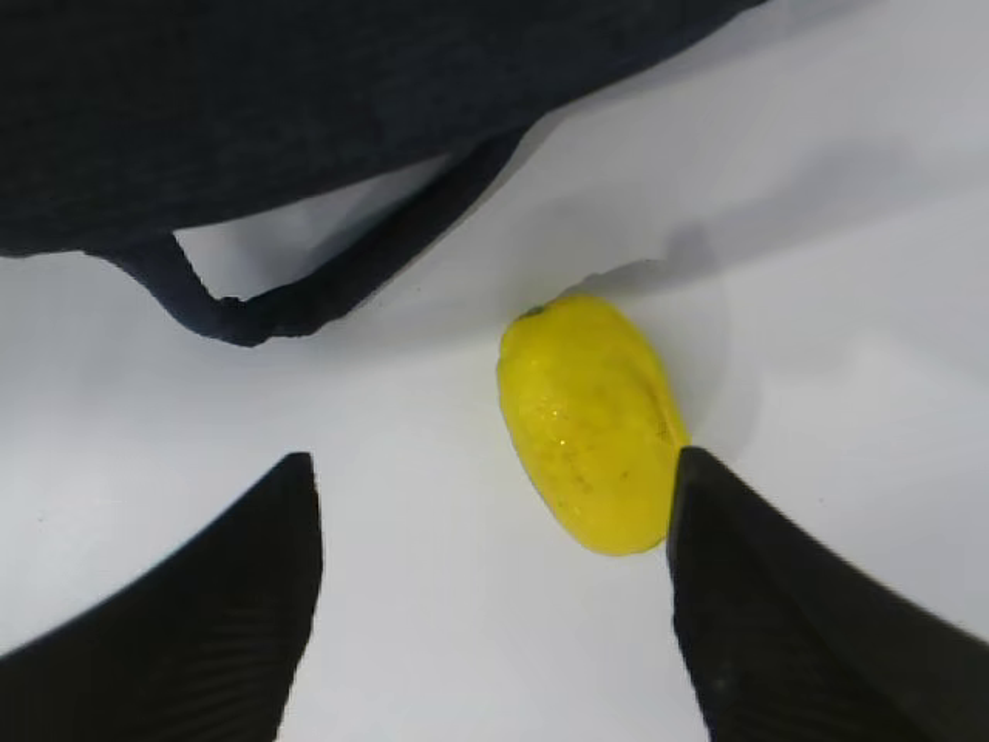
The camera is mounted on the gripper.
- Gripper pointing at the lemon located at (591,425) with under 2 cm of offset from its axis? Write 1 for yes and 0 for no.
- 0
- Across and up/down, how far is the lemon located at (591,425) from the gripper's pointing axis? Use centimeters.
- 2.6 cm right and 2.4 cm down
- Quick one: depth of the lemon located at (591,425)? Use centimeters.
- 19.0 cm
